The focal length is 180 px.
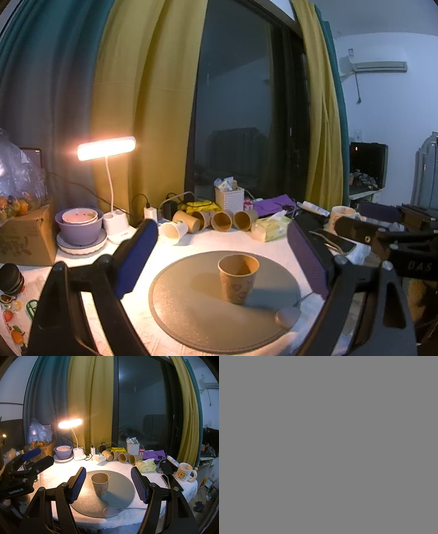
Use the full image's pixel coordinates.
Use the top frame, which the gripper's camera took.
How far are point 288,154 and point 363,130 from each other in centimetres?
129.7

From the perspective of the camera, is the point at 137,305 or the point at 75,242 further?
the point at 75,242

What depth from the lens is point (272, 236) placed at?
21.09 inches

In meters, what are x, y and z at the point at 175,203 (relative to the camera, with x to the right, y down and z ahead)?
(-0.159, 0.091, 0.649)

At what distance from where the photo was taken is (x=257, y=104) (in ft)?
3.568

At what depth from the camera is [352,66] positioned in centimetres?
150.1

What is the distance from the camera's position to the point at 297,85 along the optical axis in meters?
1.195

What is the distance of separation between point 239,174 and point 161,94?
65.5 cm

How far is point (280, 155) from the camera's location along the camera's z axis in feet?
4.291

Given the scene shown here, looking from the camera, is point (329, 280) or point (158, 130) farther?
point (158, 130)

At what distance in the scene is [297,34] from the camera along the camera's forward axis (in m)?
1.159

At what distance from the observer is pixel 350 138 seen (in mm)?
1687

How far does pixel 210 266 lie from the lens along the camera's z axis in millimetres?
416

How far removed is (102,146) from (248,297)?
1.492 feet

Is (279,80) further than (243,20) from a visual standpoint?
Yes

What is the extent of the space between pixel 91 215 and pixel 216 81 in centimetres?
82.0

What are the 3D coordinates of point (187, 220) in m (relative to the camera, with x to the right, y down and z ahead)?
(-0.108, 0.143, 0.597)
